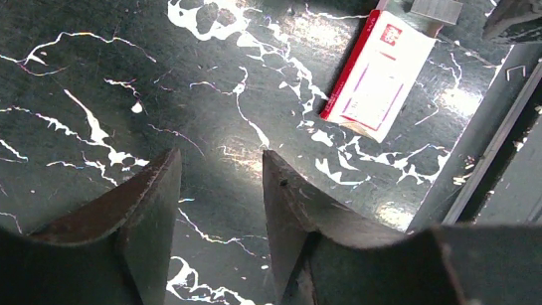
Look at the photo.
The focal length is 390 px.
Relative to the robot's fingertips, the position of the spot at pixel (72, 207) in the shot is lower.
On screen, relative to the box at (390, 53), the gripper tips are lower.
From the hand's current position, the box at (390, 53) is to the right.
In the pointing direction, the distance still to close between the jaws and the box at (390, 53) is 0.083 metres.
